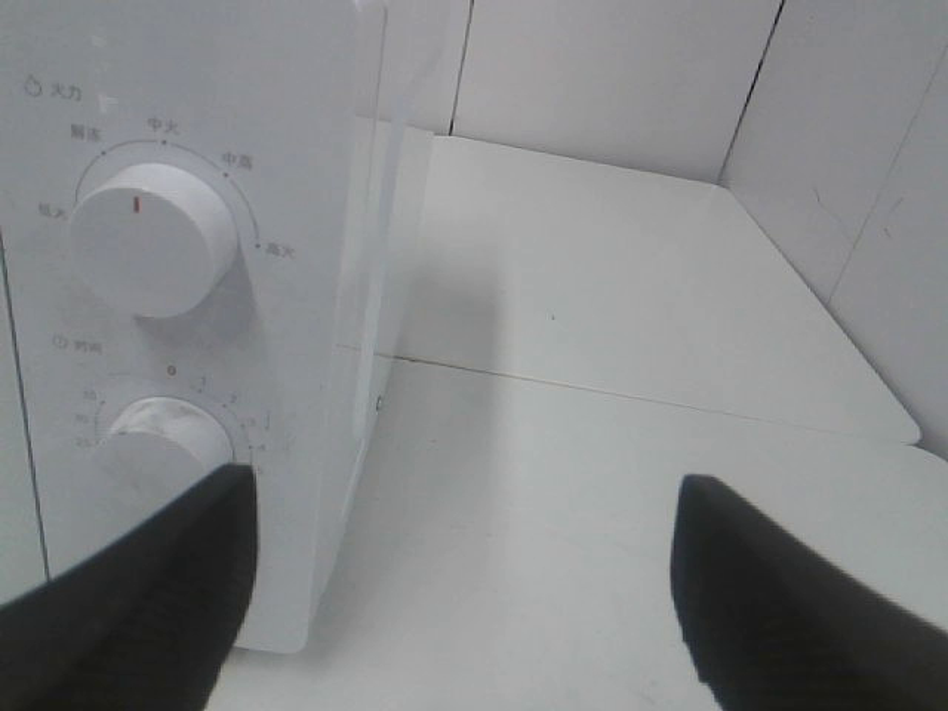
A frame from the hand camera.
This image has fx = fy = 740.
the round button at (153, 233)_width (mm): 39
